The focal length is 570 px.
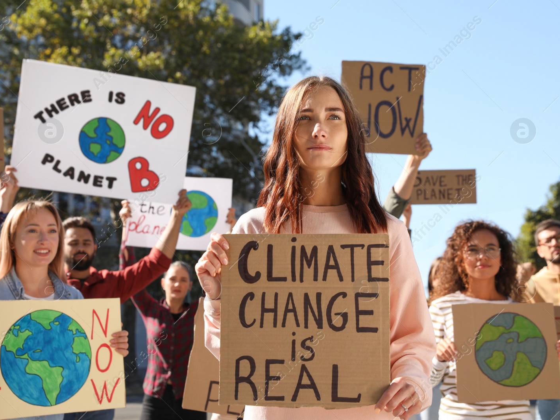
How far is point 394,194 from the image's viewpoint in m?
3.33

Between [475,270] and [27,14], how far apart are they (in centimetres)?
1347

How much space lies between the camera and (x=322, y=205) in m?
1.88

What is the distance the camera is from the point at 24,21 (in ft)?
44.3

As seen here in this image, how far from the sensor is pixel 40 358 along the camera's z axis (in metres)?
2.71

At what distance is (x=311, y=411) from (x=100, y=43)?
13512 millimetres

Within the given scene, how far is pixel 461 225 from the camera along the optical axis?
12.4 ft

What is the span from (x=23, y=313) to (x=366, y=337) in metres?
1.79

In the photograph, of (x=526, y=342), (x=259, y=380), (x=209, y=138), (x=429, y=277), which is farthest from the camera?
(x=209, y=138)

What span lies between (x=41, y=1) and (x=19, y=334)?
1319cm

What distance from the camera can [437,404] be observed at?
8611 millimetres

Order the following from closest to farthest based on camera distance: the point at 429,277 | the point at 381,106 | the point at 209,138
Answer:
the point at 381,106, the point at 429,277, the point at 209,138

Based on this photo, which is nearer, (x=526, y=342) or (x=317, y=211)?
(x=317, y=211)

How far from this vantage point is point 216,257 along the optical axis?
170 cm

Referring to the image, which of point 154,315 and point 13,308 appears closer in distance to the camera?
point 13,308

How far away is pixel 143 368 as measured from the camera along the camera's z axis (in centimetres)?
1651

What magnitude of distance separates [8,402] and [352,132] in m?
1.97

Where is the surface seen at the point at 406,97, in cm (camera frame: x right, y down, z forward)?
(93, -83, 420)

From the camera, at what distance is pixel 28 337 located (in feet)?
8.84

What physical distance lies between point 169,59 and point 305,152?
1249 centimetres

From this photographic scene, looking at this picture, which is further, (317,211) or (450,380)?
(450,380)

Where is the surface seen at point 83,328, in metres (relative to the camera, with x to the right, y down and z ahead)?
(-0.97, 0.58, 2.84)

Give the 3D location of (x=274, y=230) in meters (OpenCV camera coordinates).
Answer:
(-0.02, 0.07, 1.79)
